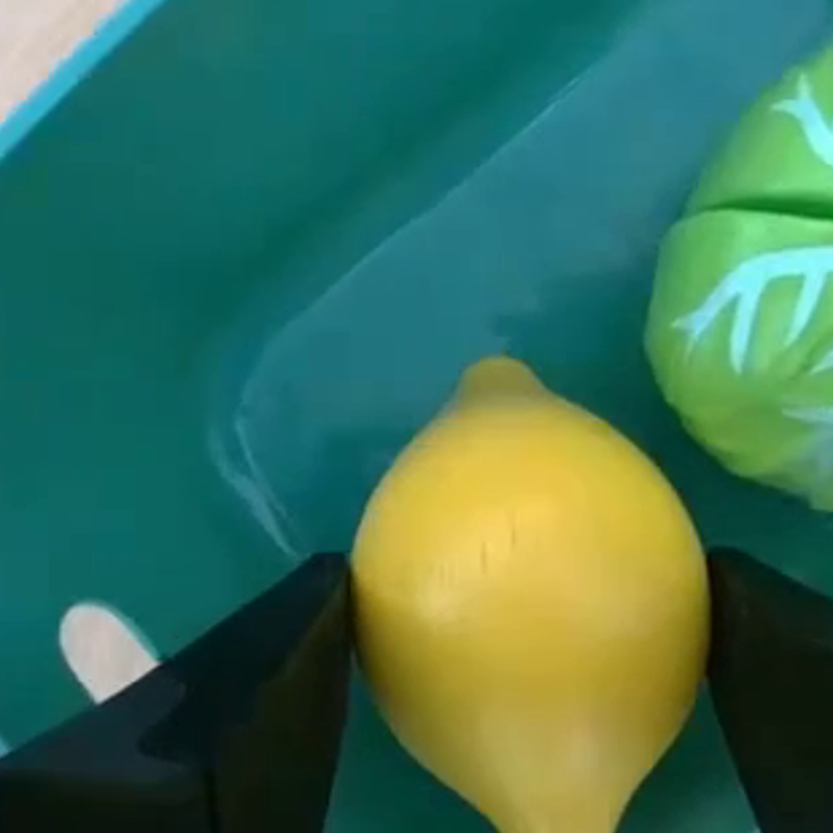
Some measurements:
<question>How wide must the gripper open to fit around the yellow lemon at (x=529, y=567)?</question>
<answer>About 4.3cm</answer>
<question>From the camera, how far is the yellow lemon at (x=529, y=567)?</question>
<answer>About 9.1cm</answer>
